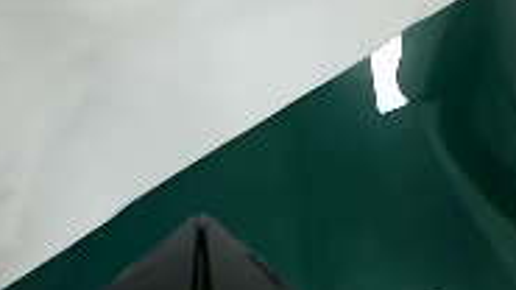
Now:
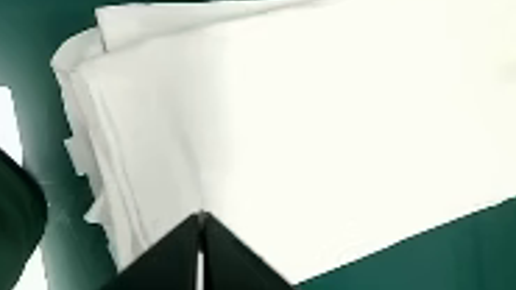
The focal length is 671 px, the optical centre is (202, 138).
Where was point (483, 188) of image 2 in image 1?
[268, 86]
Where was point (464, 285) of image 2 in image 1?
[250, 209]
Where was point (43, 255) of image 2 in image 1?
out of view
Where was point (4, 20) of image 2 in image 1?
out of view
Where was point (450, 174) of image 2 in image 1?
[225, 72]
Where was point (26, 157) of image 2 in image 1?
out of view
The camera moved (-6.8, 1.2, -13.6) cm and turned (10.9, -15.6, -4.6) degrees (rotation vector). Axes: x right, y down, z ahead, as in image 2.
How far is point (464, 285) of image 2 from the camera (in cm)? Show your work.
Match in image 1: (250, 209)
Lens distortion: small
With the camera's turn undone = (250, 209) rotated by (-10.9, 15.6, 4.6) degrees = (437, 363)
Parallax in y = 363 - 285 = 78 px
Pixels from centre = 363 - 138 = 225 px
Depth = (focal length * move down - pixels from centre * move ahead) / parallax = (671 * 1.2 - 225 * (-13.6)) / 78 = (805.2 - (-3060)) / 78 = 3865.2 / 78 = 49.6 cm
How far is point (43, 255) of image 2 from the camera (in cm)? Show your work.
Match in image 1: out of view, so can't triangulate
Estimated depth: about 43.0 cm
